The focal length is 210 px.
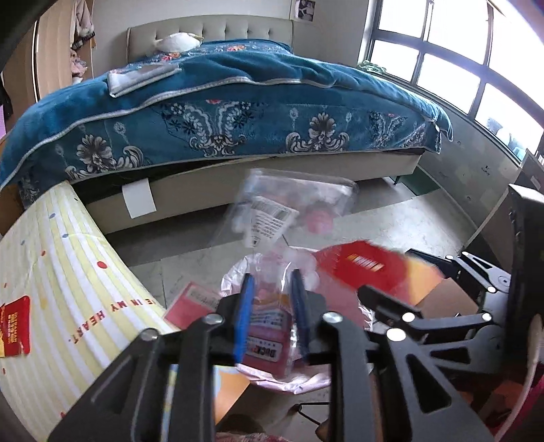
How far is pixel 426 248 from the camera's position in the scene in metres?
0.823

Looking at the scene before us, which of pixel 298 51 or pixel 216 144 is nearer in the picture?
pixel 216 144

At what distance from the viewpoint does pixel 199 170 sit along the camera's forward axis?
1.721ft

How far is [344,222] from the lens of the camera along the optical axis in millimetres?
857

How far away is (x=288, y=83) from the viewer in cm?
40.3

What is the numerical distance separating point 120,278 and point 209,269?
1.516 ft

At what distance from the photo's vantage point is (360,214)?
0.910 metres

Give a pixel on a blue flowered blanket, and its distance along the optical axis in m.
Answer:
(238, 102), 0.401 m

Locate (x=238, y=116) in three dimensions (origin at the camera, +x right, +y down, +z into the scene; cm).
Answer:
(-7.5, -25.9, 42.9)

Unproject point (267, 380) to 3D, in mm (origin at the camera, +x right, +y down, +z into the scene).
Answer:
(-6, 212, 239)

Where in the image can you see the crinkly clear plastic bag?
[272, 218]

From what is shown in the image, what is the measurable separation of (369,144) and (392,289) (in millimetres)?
662

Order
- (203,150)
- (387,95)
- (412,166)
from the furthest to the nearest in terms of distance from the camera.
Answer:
(412,166), (387,95), (203,150)

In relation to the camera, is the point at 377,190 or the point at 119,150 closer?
the point at 119,150

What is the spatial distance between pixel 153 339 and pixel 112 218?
0.595 meters

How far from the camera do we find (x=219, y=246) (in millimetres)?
714

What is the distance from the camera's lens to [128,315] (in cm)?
15.4

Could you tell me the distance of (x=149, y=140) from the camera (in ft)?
1.240

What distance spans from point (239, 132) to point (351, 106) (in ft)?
1.103
